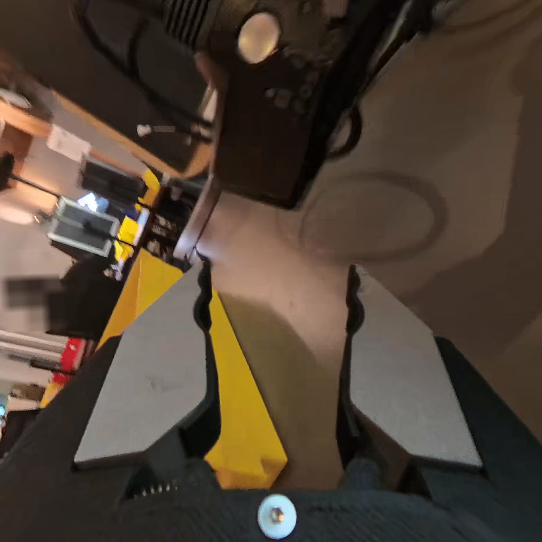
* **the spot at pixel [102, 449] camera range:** 0.061 metres
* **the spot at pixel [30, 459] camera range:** 0.060 metres
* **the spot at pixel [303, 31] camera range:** 0.106 metres
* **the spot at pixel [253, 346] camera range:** 0.286 metres
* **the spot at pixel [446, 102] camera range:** 0.202 metres
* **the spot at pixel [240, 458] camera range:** 0.168 metres
